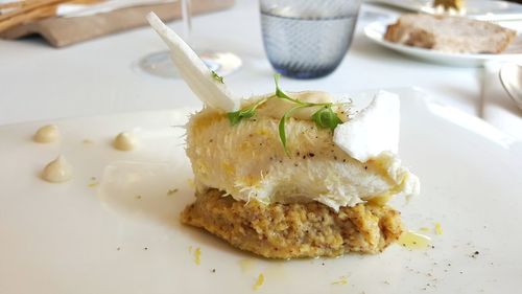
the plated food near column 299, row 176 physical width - 79 mm
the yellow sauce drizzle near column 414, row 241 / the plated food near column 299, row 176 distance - 49 mm
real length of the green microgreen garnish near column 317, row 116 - 40 mm
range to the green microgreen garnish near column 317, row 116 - 323 mm
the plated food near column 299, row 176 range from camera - 321 mm
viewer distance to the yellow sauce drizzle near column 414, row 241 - 329 mm
